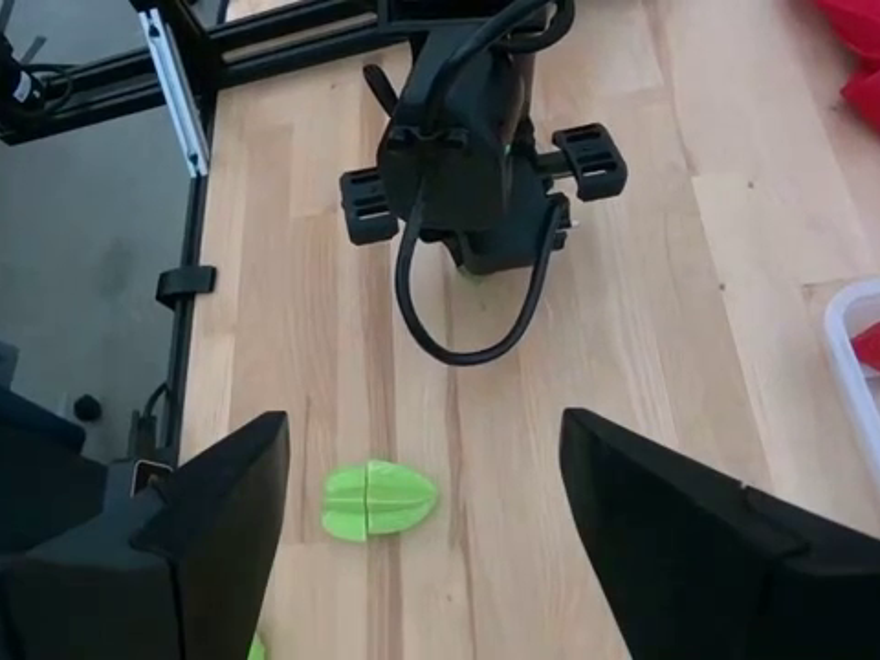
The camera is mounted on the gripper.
### What's the approach distance from the fingertips to the green star-shaped fruit (millimetres)?
roughly 230 millimetres

### Tool frame: the green star-shaped fruit's up/down offset from the tool axis (millimetres)?
182 millimetres down

